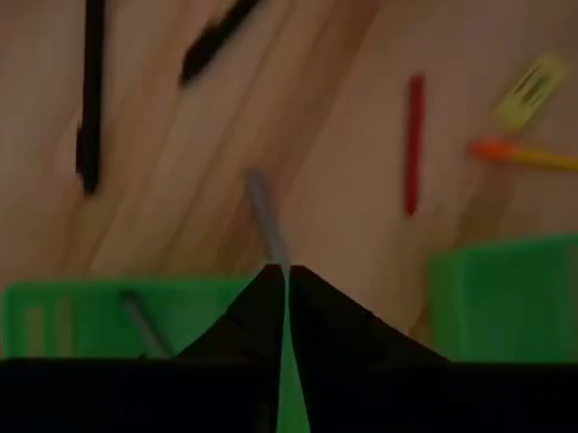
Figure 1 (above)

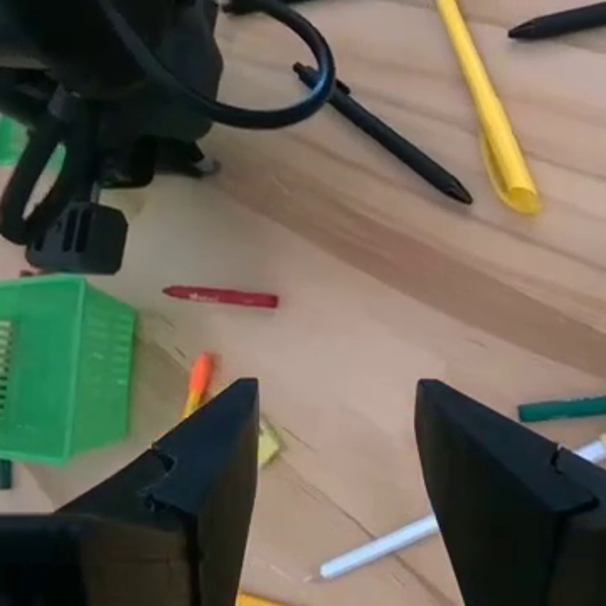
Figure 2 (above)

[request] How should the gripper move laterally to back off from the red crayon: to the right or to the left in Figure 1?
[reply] left
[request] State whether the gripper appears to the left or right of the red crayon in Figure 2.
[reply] right
